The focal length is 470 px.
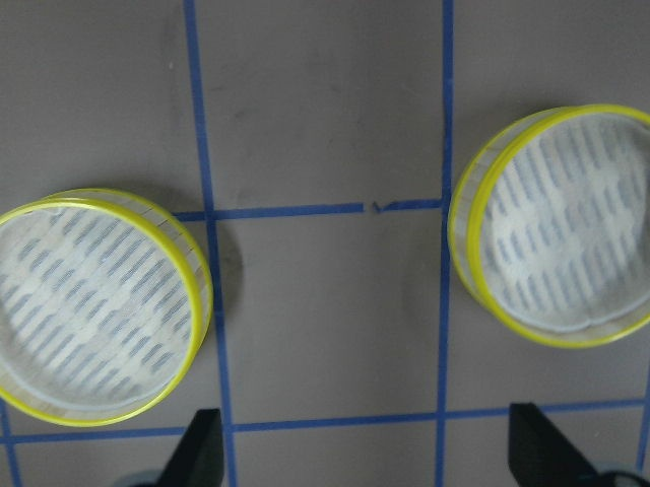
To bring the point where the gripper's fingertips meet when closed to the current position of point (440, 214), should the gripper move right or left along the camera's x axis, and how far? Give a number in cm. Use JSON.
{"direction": "right", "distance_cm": 10.1}

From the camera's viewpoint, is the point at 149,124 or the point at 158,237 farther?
the point at 149,124

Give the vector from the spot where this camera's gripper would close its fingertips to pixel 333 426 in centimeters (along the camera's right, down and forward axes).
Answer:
(-0.8, 15.1, 37.0)

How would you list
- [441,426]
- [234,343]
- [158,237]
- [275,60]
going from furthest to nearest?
1. [441,426]
2. [234,343]
3. [275,60]
4. [158,237]

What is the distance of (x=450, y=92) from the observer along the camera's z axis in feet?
1.489

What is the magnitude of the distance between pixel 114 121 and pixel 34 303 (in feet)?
0.637

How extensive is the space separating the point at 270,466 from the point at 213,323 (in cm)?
18.5

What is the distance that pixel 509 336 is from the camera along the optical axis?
0.515 metres

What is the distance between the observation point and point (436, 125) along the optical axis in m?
0.460

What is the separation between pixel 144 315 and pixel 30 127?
209 millimetres

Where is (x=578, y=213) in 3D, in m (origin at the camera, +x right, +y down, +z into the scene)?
(0.244, -0.026, 0.463)

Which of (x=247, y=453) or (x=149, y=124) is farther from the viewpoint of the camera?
(x=247, y=453)

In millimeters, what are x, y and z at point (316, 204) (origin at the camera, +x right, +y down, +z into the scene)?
(-15, -36, 472)

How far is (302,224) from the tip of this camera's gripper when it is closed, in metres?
0.328

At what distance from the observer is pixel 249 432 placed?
527mm

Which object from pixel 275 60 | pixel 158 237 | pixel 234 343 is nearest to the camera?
pixel 158 237

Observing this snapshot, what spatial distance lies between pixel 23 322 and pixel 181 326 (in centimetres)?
15.3

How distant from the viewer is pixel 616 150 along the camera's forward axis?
1.472 ft

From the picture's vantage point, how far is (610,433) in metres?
0.545

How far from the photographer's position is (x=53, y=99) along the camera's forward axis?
0.441 metres

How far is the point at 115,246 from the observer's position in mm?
447

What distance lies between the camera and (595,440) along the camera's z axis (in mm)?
546

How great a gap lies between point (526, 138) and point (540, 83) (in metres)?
0.086

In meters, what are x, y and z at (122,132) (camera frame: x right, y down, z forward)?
(-0.200, -0.104, 0.450)

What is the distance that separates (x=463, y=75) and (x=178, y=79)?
0.890 ft

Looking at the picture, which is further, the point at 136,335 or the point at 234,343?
the point at 234,343

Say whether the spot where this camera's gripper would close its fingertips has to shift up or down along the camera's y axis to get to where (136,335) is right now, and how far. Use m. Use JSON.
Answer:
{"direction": "down", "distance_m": 0.035}
